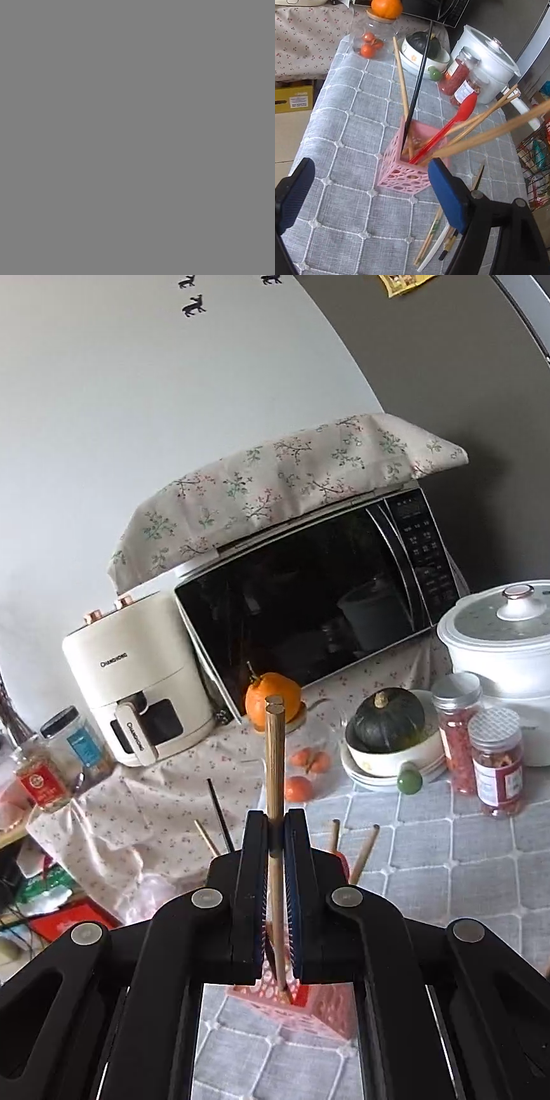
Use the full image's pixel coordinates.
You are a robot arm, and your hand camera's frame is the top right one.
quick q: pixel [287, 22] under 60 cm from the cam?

Yes

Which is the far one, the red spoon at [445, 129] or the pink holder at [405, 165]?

That's the red spoon.

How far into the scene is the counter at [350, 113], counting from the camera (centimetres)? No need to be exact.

Somewhere near 31 cm.

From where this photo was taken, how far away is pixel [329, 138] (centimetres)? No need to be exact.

Pixel [329, 138] sits about 26 cm away.

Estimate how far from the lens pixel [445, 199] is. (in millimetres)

I'd estimate 95 mm.

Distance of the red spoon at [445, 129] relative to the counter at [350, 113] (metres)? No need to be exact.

roughly 0.18 m

